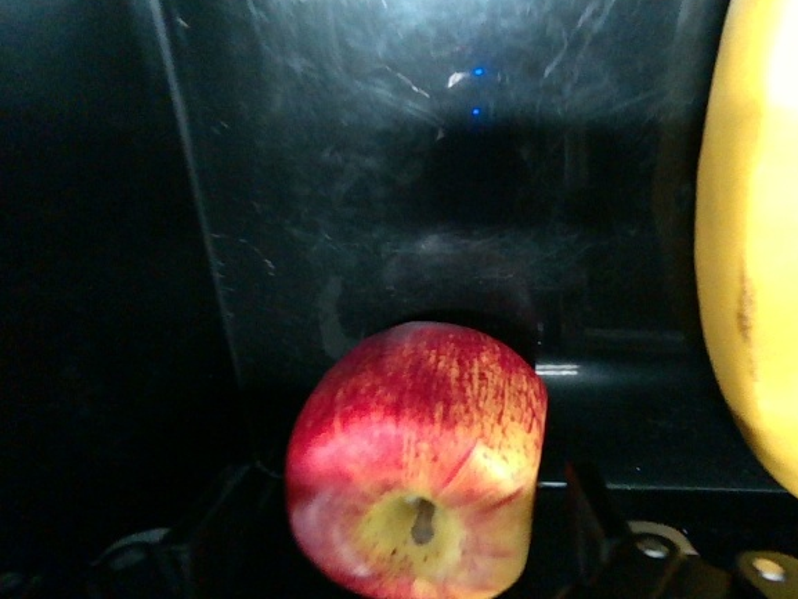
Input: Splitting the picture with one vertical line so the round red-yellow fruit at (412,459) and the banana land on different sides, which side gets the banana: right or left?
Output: right
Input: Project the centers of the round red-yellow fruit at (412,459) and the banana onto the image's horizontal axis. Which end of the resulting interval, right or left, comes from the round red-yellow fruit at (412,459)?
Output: left
